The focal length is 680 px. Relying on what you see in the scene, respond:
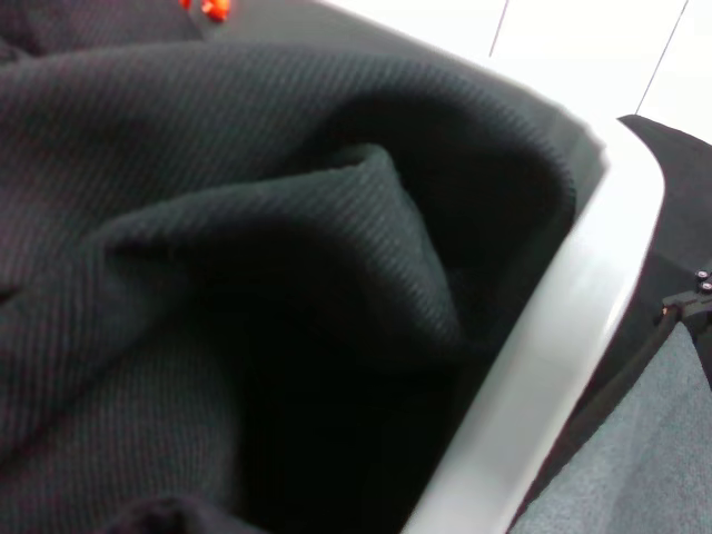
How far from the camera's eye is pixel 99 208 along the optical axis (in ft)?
0.283

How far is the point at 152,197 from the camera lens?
87 millimetres

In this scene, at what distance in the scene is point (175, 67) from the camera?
0.085m

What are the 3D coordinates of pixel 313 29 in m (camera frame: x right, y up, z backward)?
(-0.008, 0.056, -0.159)

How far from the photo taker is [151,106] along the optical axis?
0.083 metres

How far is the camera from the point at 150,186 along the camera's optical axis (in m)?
0.087

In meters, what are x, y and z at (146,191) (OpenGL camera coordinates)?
(-0.026, 0.010, -0.087)

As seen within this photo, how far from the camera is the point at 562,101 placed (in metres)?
0.128

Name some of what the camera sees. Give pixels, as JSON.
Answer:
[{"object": "towel", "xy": [645, 446]}]

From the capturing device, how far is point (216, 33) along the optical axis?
6.92 inches

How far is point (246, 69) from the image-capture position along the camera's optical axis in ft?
0.286
